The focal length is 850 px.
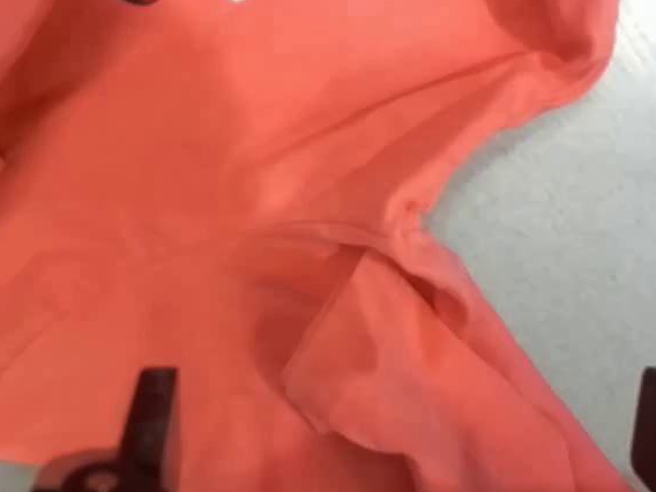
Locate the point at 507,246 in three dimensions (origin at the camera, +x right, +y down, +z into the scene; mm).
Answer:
(59, 0, 289)

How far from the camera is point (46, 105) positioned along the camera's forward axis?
26.1 centimetres

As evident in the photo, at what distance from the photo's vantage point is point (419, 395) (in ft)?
0.85

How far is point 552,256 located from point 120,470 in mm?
206

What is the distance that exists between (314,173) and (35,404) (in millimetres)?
126

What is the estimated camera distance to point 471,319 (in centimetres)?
26.6

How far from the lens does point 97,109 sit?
263 millimetres

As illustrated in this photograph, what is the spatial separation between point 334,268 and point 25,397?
0.12 meters

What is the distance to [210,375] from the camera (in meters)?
0.29

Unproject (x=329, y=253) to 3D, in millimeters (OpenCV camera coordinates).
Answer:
(0, 2, 268)

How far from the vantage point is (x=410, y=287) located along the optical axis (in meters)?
0.26

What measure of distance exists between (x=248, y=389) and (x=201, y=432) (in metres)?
0.02

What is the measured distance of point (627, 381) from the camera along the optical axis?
30.3 centimetres

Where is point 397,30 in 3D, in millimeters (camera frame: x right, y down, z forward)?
(21, -66, 266)

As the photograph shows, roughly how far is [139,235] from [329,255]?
6.3 centimetres

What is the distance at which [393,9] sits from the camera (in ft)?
0.87

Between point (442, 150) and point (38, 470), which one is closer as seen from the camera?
point (442, 150)

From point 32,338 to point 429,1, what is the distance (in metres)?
0.17

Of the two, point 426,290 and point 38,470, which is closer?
point 426,290

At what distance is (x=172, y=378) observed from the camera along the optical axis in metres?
0.15

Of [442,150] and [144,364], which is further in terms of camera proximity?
[144,364]
